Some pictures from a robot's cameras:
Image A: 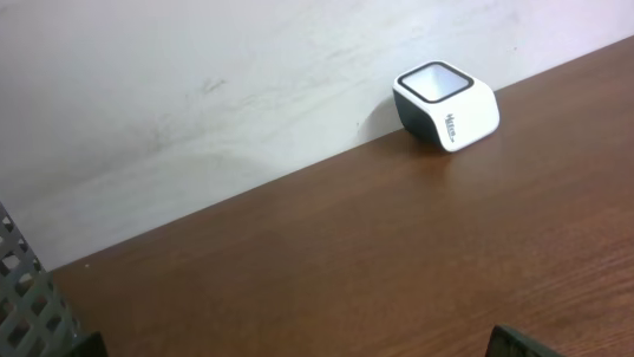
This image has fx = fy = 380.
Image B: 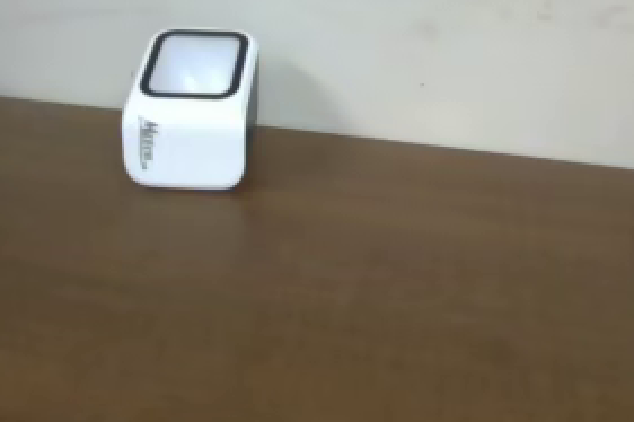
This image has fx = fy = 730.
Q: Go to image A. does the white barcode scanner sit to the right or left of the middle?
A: right
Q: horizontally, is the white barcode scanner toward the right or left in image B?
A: left
